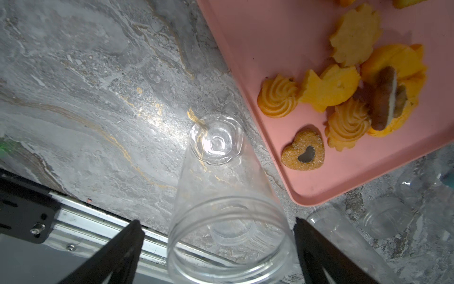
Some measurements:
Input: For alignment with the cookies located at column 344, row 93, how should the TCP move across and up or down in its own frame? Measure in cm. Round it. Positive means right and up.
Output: 11, 6
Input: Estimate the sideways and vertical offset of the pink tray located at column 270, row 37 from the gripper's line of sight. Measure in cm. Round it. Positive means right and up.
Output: 4, 10
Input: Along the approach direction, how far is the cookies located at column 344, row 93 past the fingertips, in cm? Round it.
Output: 9
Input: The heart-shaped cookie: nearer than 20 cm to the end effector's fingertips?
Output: yes
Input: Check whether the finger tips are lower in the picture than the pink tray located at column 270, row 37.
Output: yes
